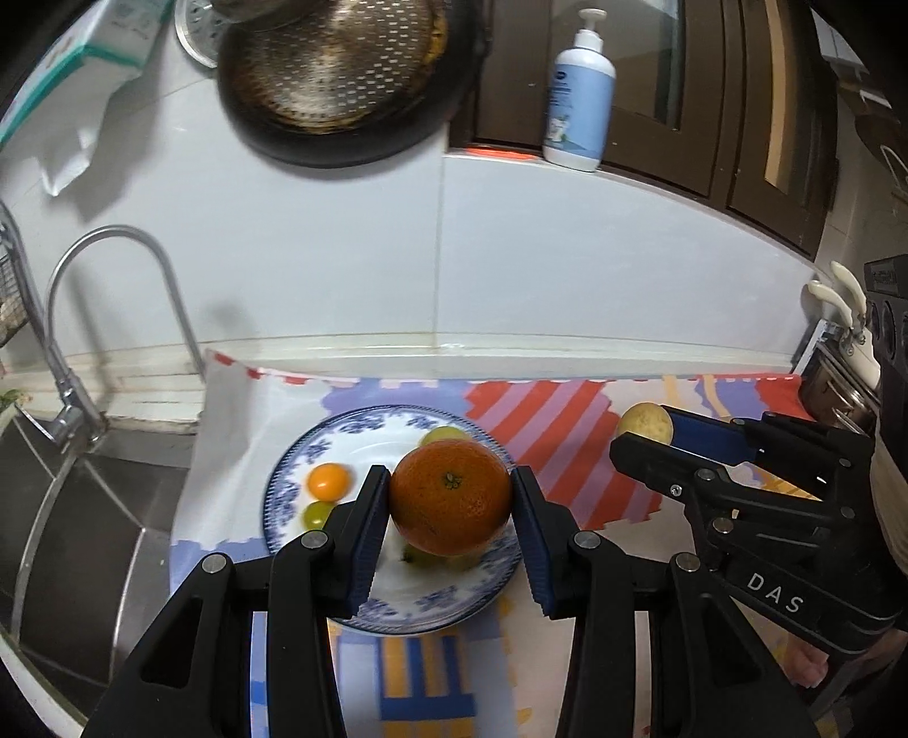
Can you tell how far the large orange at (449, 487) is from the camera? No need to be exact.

0.10 m.

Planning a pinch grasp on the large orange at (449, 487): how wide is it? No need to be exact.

0.04 m.

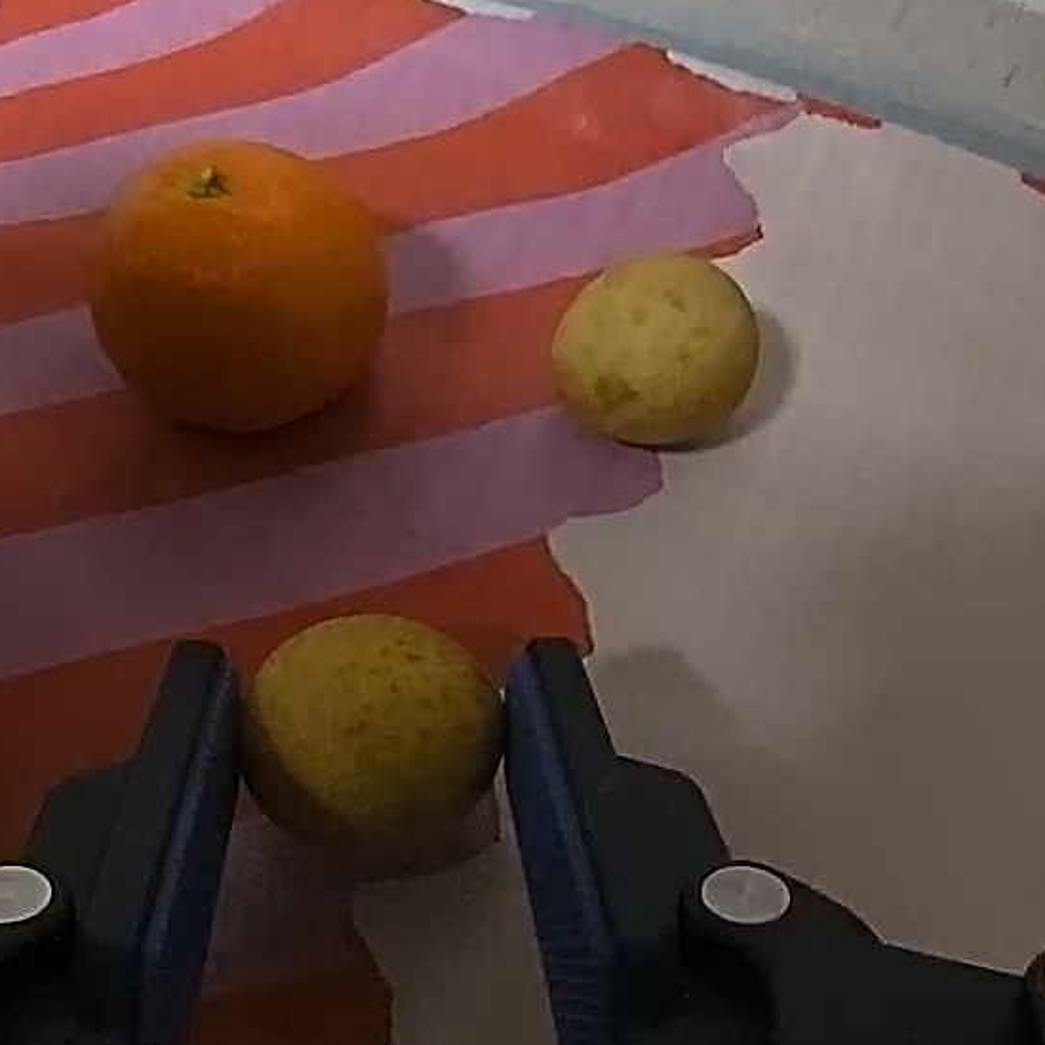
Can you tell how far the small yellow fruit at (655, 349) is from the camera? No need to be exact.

0.15 m.

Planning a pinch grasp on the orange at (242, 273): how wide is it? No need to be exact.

0.04 m.

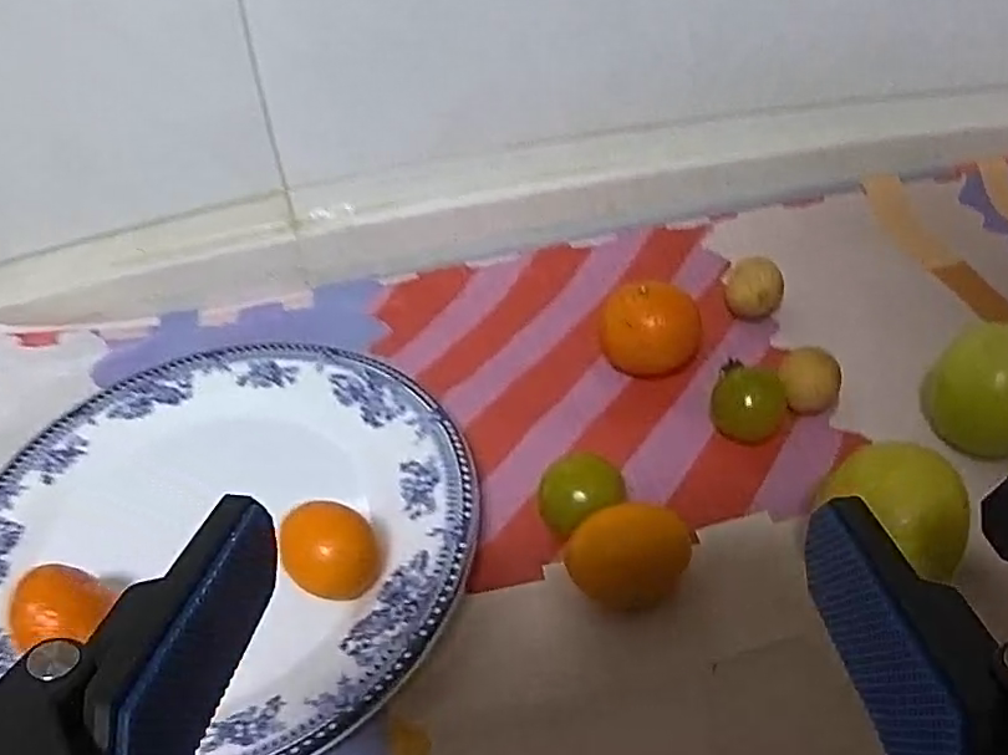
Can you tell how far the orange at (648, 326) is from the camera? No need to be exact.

0.30 m.

